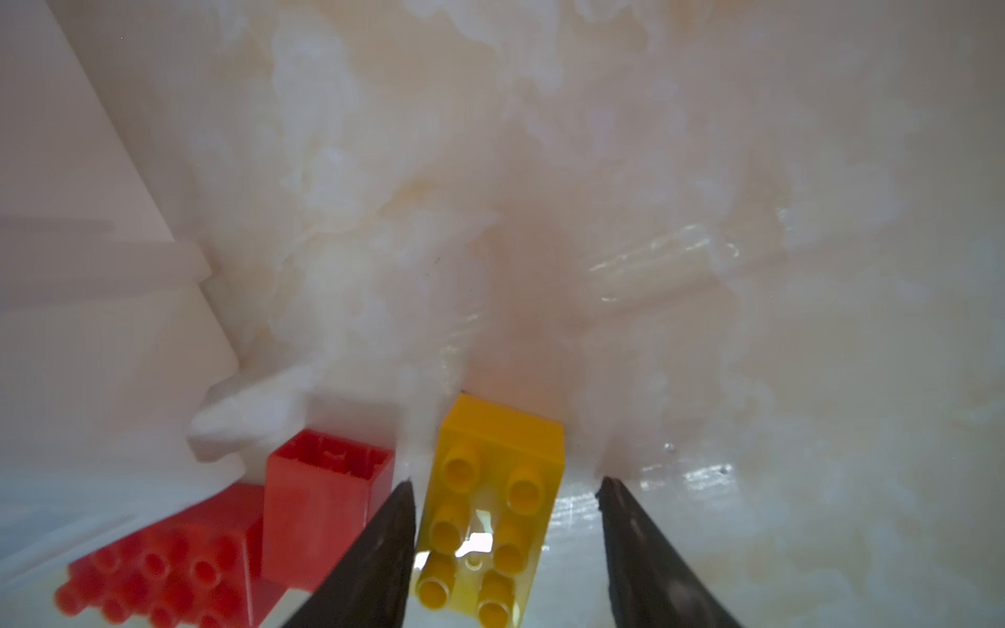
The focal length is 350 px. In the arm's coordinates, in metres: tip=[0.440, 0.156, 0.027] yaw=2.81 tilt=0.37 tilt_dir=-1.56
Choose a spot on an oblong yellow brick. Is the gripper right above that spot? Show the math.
Oblong yellow brick: at (493, 511)
Where the gripper would land: (505, 506)
Offset right in the image ≈ -0.001 m
Offset up in the image ≈ 0.004 m
Image right, in the arm's axes = (cos(yaw), sin(yaw)) = (cos(2.81), sin(2.81)) = (-0.946, 0.326)
Image up, in the arm's axes = (-sin(yaw), cos(yaw)) = (-0.326, -0.946)
Move = offset right · image right + offset up · image up = -0.001 · (-0.946, 0.326) + 0.004 · (-0.326, -0.946) = (0.000, -0.004) m
New position = tip + move = (0.440, 0.156) + (0.000, -0.004) = (0.440, 0.152) m
Distance to move = √(0.000² + (-0.004)²) = 0.004 m
Lined up (within 0.02 m)? 0.004 < 0.02, so yes
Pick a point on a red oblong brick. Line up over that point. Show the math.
Red oblong brick: at (163, 571)
Where the gripper would land: (505, 506)
Offset right in the image ≈ -0.097 m
Offset up in the image ≈ -0.022 m
Image right, in the arm's axes = (cos(yaw), sin(yaw)) = (cos(2.81), sin(2.81)) = (-0.946, 0.326)
Image up, in the arm's axes = (-sin(yaw), cos(yaw)) = (-0.326, -0.946)
Move = offset right · image right + offset up · image up = -0.097 · (-0.946, 0.326) + (-0.022) · (-0.326, -0.946) = (0.099, -0.011) m
New position = tip + move = (0.440, 0.156) + (0.099, -0.011) = (0.539, 0.145) m
Distance to move = √(0.099² + (-0.011)²) = 0.100 m
Lined up before moving (within 0.02 m)? 0.100 ≥ 0.02, so no
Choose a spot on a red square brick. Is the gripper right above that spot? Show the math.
Red square brick: at (320, 516)
Where the gripper would land: (505, 506)
Offset right in the image ≈ -0.051 m
Offset up in the image ≈ -0.005 m
Image right, in the arm's axes = (cos(yaw), sin(yaw)) = (cos(2.81), sin(2.81)) = (-0.946, 0.326)
Image up, in the arm's axes = (-sin(yaw), cos(yaw)) = (-0.326, -0.946)
Move = offset right · image right + offset up · image up = -0.051 · (-0.946, 0.326) + (-0.005) · (-0.326, -0.946) = (0.050, -0.012) m
New position = tip + move = (0.440, 0.156) + (0.050, -0.012) = (0.490, 0.144) m
Distance to move = √(0.050² + (-0.012)²) = 0.051 m
Lined up (within 0.02 m)? 0.051 ≥ 0.02, so no
